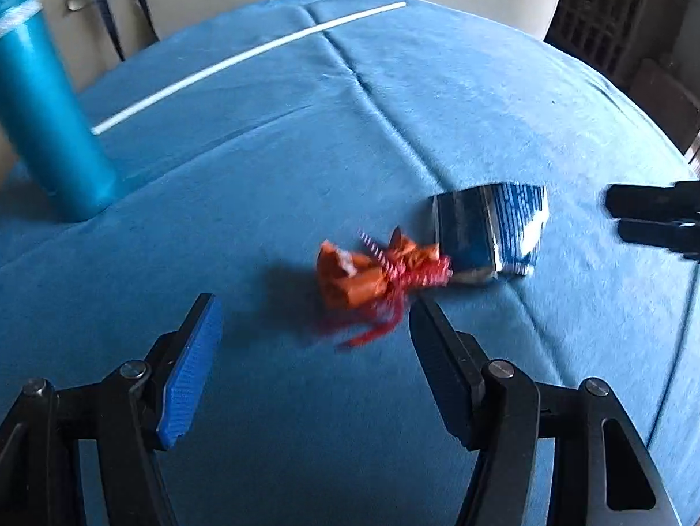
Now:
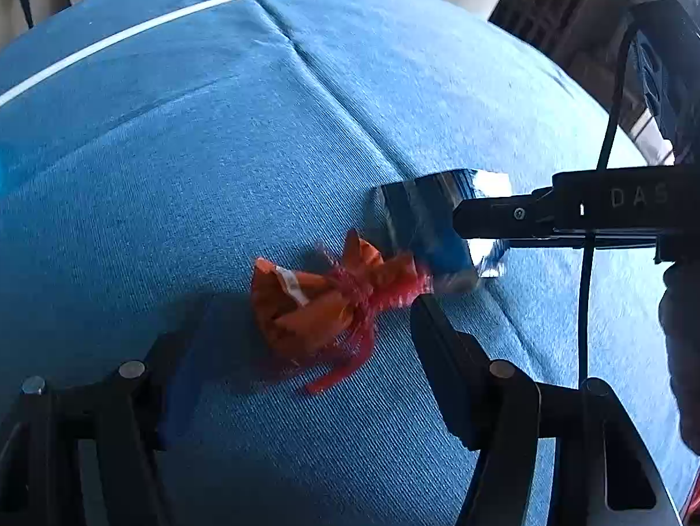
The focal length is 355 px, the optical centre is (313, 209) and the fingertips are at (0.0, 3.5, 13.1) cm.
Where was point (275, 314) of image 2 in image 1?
[332, 282]
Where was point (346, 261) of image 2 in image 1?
[390, 250]
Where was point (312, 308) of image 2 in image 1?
[359, 279]
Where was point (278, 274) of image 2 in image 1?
[337, 254]
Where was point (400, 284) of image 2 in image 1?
[426, 266]
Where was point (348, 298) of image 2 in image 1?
[386, 274]
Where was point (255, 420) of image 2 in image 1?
[303, 372]
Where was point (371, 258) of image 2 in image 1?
[409, 250]
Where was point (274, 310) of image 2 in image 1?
[332, 279]
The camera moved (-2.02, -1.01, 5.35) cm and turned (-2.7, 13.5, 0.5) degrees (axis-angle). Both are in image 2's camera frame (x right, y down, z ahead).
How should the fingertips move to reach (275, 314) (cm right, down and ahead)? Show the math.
Same point in image 1: (332, 282)
Lens distortion: small
With the camera's turn undone = (332, 282) rotated by (2.7, -13.5, -0.5) degrees = (248, 266)
Shift in y = 266 - 314 = -48 px
Pixels from centre = 266 - 209 = 57 px
Depth = (focal length × move down - pixels from centre × move ahead) / shift = (355 × (-1.01) - 57 × 5.35) / (-48) = (-358.55 - 304.95) / (-48) = -663.5 / (-48) = 13.8 cm
Right of the camera = (x - centre x) × depth / focal length = (275 - 313) × 13.8 / 355 = -1.5 cm
Down from the camera = (y - centre y) × depth / focal length = (314 - 209) × 13.8 / 355 = 4.1 cm
From the fingertips = (right, down, depth) - fingertips = (-1.5, 4.1, 13.8) - (0.0, 3.5, 13.1) = (-1.5, 0.6, 0.7) cm
Would closing now pinch that exact spot? maybe
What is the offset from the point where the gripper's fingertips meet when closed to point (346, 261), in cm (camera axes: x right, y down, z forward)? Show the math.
Same point in image 1: (390, 250)
Lens distortion: small
With the camera's turn undone = (390, 250) rotated by (2.7, -13.5, -0.5) degrees = (305, 232)
Shift in x = 305 - 346 = -41 px
Pixels from centre = 305 - 313 = -8 px
Depth = (focal length × move right - pixels from centre × move ahead) / shift = (355 × (-2.02) - (-8) × 5.35) / (-41) = (-717.1 - (-42.8)) / (-41) = -674.3 / (-41) = 16.4 cm
Right of the camera = (x - centre x) × depth / focal length = (346 - 313) × 16.4 / 355 = 1.5 cm
Down from the camera = (y - centre y) × depth / focal length = (261 - 209) × 16.4 / 355 = 2.4 cm
From the fingertips = (right, down, depth) - fingertips = (1.5, 2.4, 16.4) - (0.0, 3.5, 13.1) = (1.5, -1.1, 3.3) cm
Would closing now pinch that exact spot? no
